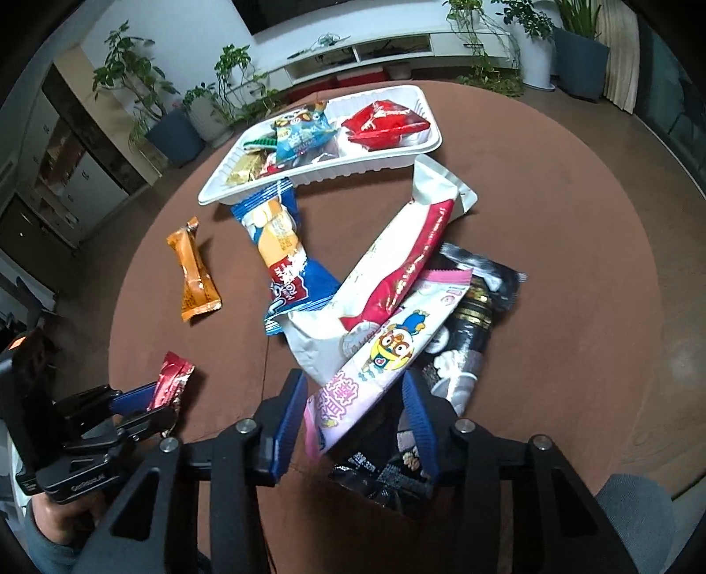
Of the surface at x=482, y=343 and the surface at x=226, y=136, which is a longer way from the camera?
the surface at x=226, y=136
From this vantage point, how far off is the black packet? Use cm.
approx. 12.0 centimetres
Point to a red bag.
x=384, y=122
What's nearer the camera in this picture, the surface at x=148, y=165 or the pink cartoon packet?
the pink cartoon packet
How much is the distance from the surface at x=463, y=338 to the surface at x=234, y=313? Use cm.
approx. 16.5 centimetres
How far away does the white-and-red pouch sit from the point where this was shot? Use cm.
approx. 13.0 centimetres
